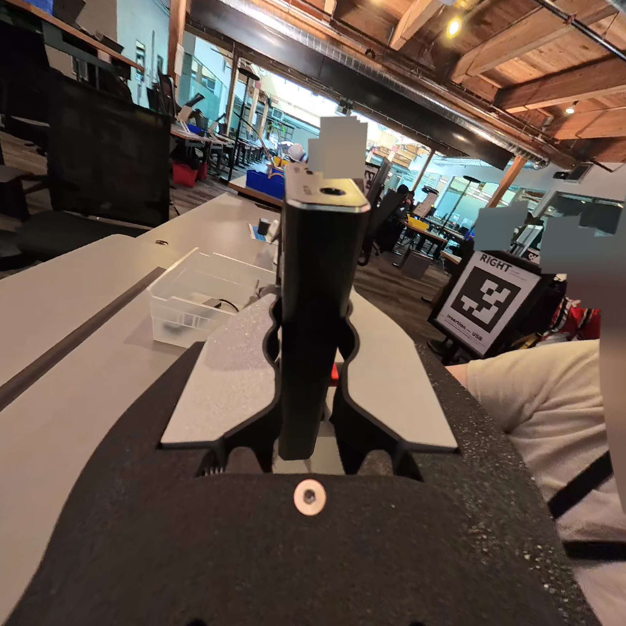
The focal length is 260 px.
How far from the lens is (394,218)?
4509mm

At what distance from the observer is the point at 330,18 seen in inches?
168.39

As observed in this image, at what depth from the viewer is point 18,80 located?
71.77 inches

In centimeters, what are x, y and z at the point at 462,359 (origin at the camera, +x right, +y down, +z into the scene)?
(115.9, 35.8, 203.7)

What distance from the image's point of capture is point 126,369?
0.38 metres

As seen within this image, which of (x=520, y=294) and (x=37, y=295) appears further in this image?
(x=520, y=294)

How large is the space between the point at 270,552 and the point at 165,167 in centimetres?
170.0

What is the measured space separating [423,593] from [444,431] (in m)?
0.03

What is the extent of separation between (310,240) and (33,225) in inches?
58.83

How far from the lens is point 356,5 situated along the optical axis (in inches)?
167.34

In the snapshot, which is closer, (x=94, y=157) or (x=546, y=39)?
(x=94, y=157)

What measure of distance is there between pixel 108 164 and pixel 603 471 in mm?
1824

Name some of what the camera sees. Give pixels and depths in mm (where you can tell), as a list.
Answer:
- clear plastic bin (203, 291)
- long black USB hub (318, 288): 79 mm
- red plug (335, 371)

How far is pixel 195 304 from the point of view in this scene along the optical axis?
39.4 centimetres

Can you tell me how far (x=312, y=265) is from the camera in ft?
0.24

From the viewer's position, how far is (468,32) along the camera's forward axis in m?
3.98

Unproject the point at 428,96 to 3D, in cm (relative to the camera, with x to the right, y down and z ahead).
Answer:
(213.3, -399.8, 484.7)

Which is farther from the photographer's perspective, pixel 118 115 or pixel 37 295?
pixel 118 115
